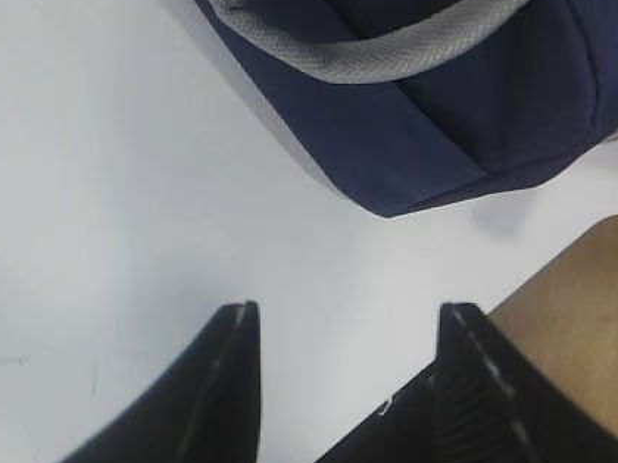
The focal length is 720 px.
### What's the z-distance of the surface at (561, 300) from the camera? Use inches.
53.2 inches

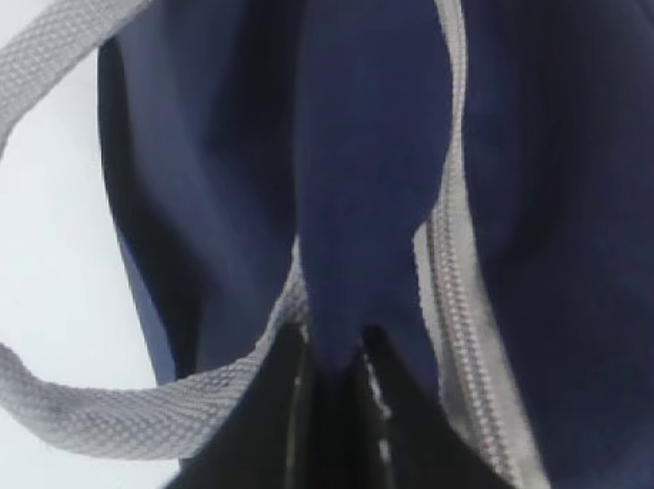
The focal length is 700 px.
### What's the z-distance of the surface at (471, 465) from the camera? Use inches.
3.1 inches

